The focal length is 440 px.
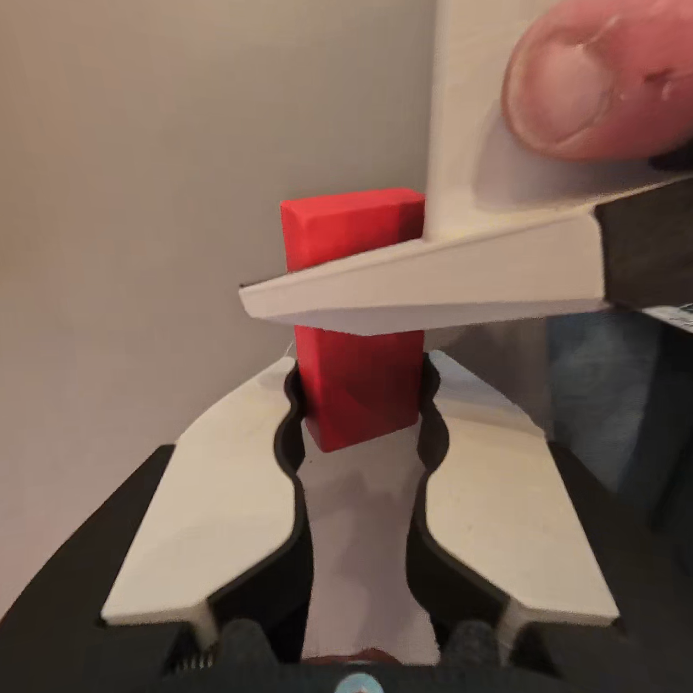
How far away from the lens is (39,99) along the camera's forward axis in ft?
0.620

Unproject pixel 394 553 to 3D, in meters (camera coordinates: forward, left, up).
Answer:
(0.235, -0.028, -0.117)

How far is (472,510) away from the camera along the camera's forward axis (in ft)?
0.240

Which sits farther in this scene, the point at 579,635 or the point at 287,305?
the point at 287,305

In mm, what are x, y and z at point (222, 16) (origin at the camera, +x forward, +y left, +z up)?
(197, 49, 131)

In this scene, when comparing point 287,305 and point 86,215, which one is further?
point 86,215

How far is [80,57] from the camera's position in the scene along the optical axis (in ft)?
0.624

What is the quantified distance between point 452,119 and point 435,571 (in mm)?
70

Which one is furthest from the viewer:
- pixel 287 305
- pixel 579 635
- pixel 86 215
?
pixel 86 215

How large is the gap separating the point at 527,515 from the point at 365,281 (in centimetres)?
4.9

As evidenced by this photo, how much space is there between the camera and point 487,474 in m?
0.080

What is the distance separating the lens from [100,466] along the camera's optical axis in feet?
0.673

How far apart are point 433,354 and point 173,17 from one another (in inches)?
6.91

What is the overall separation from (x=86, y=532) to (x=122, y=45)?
0.640 ft

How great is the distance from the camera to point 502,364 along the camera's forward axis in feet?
0.768

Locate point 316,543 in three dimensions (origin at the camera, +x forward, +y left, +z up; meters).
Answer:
(0.227, 0.015, -0.107)

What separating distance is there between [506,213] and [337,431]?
2.64 inches

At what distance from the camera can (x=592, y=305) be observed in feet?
0.217

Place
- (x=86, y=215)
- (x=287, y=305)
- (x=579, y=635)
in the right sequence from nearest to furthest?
(x=579, y=635), (x=287, y=305), (x=86, y=215)

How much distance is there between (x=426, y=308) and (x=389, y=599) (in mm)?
223

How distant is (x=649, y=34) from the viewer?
0.181 feet

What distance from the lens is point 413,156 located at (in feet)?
0.708
